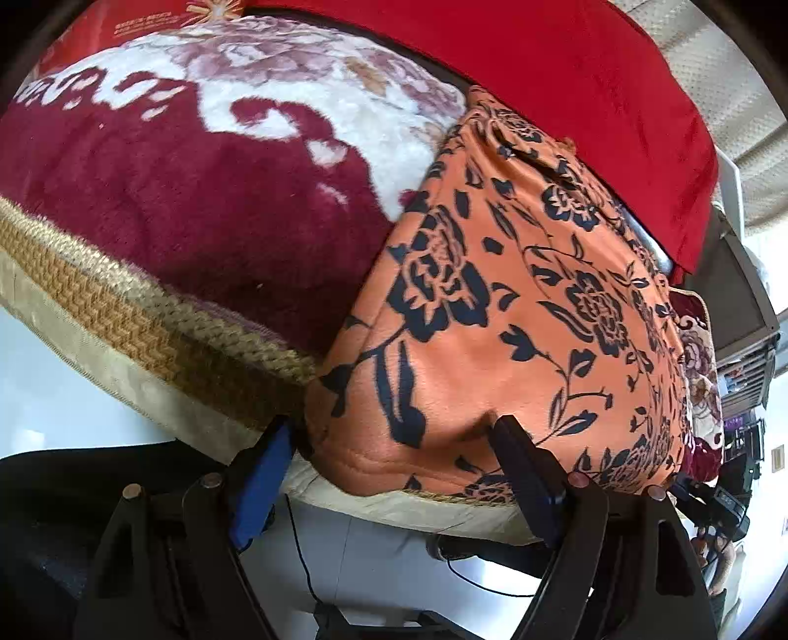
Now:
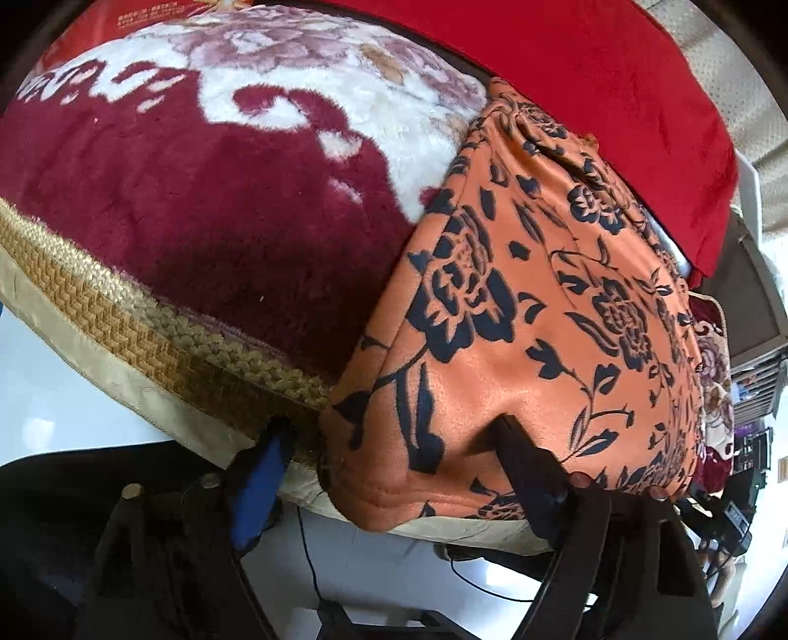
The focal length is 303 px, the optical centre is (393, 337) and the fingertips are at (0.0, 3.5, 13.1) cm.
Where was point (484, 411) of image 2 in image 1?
[462, 388]
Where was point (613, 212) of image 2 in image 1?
[587, 210]
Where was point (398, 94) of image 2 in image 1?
[380, 105]
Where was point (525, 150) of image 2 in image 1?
[499, 155]
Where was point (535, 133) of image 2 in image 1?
[510, 138]
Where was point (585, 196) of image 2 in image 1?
[559, 195]
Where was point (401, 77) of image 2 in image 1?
[383, 88]
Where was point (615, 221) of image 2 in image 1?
[589, 218]
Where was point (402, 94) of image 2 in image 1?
[383, 105]
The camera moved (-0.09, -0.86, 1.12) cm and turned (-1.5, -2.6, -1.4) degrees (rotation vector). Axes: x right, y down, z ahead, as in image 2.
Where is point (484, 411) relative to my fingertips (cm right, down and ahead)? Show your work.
Match in image 1: (462, 388)
Lens distortion: too large to triangulate
Depth by eye ~ 9.8 cm
Right of the camera ~ 3.1 cm
Down from the camera ~ 2.6 cm
From the fingertips = (right, down, depth) - fingertips = (3.1, 2.6, 9.8) - (0.0, 3.5, 13.1) = (3.1, -0.9, -3.3) cm
Between the fingers? maybe
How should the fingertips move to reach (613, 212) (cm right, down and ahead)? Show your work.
Match in image 1: (587, 210)
Lens distortion: too large to triangulate
Depth by eye ~ 18.6 cm
Right of the camera ~ 18.4 cm
Down from the camera ~ -10.4 cm
From the fingertips = (right, down, depth) - fingertips = (18.4, -10.4, 18.6) - (0.0, 3.5, 13.1) = (18.4, -13.9, 5.5) cm
Between the fingers? no
